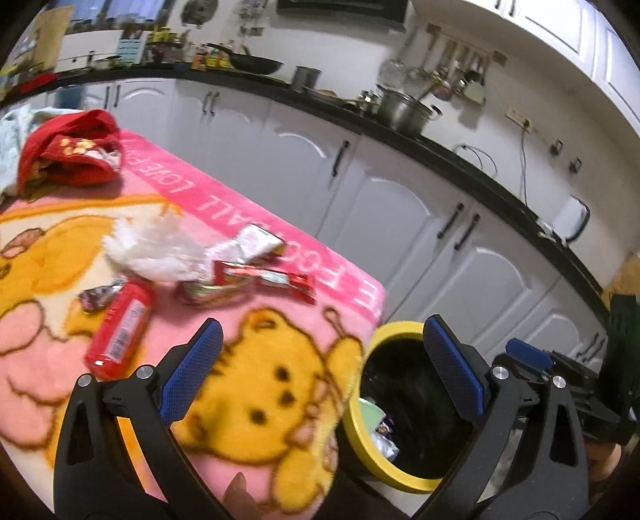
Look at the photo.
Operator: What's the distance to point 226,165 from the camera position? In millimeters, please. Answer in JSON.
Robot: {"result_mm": 1034}
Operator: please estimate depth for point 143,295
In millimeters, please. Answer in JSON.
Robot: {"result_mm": 164}
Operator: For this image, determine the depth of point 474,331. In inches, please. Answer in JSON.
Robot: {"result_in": 27.7}
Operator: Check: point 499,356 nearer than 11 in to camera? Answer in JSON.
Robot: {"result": true}
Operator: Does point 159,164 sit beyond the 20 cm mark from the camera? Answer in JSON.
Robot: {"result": true}
